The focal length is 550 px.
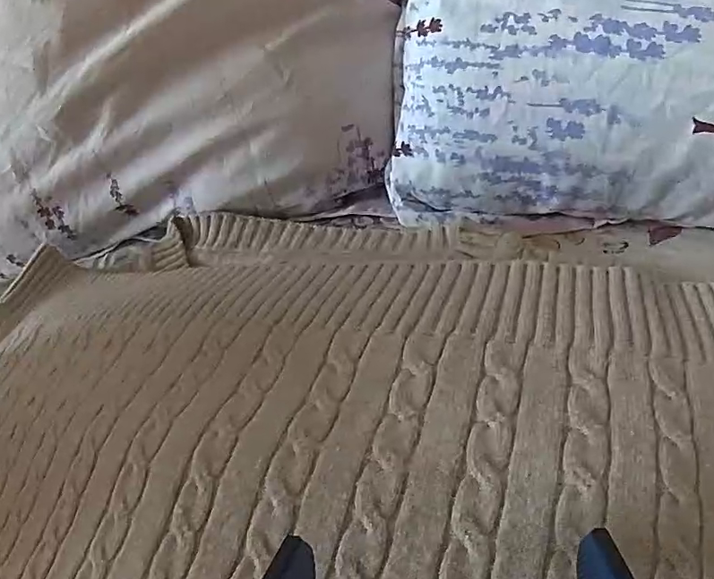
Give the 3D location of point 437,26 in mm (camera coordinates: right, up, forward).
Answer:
(34, 131, 247)

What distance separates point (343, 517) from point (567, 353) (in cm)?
9.8

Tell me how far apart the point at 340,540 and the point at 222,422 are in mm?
73

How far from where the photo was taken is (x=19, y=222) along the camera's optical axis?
325mm

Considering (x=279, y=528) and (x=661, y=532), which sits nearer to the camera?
(x=661, y=532)

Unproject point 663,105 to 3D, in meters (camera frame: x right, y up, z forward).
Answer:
(0.127, 0.087, 0.205)

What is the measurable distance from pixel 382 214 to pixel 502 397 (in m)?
0.157

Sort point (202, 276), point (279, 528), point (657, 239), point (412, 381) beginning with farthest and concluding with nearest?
1. point (202, 276)
2. point (657, 239)
3. point (412, 381)
4. point (279, 528)

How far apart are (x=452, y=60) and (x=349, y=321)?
0.437 feet

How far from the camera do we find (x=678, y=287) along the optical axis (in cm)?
20.4

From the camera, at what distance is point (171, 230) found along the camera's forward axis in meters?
0.326

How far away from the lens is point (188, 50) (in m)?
0.273

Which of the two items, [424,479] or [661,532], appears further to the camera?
[424,479]

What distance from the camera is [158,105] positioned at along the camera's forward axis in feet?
0.936

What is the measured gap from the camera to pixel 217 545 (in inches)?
6.13

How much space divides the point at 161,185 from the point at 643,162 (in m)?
0.258

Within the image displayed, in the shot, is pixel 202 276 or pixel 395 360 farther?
pixel 202 276

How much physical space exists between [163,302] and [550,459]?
0.700 ft

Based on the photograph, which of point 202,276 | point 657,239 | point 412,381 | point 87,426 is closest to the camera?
point 412,381

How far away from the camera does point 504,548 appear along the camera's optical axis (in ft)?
0.437

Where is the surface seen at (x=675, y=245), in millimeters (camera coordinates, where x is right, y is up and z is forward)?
(155, 28, 240)

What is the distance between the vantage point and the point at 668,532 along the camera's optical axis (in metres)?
0.122

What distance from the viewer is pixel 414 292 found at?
0.237 meters
